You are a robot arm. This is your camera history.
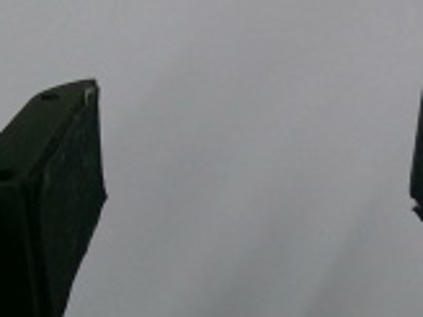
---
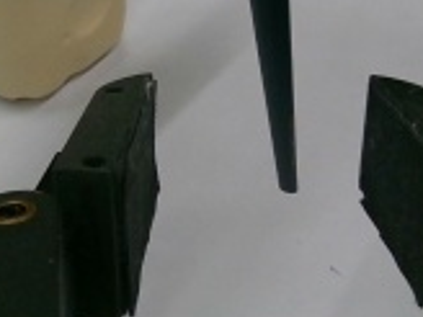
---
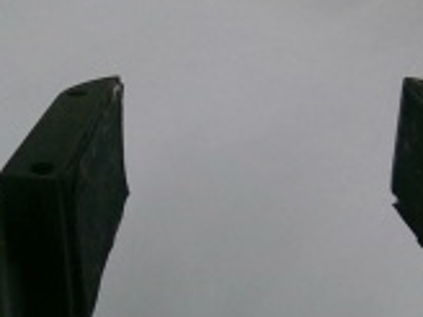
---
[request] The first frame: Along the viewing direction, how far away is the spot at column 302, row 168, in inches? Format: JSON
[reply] {"result_in": 8.1}
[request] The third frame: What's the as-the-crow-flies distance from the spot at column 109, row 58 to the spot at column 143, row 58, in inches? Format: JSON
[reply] {"result_in": 0.6}
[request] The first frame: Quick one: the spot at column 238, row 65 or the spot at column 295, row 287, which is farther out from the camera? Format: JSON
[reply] {"result": "spot at column 238, row 65"}
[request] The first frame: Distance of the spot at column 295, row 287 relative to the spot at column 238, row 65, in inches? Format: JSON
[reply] {"result_in": 3.5}
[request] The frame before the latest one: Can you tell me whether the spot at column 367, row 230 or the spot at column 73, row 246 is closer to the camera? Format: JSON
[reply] {"result": "spot at column 73, row 246"}
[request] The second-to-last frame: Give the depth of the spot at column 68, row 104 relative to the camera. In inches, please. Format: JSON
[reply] {"result_in": 10.7}
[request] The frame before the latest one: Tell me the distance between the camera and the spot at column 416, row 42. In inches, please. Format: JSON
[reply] {"result_in": 13.7}
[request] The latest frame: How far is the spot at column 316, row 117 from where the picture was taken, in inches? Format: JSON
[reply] {"result_in": 9.3}
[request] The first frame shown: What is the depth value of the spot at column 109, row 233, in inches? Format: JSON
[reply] {"result_in": 7.9}
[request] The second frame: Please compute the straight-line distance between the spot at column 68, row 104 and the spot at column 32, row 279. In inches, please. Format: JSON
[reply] {"result_in": 8.5}
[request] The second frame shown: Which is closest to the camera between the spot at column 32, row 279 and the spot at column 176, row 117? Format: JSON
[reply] {"result": "spot at column 32, row 279"}
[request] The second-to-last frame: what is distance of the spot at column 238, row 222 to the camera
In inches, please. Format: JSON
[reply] {"result_in": 9.8}
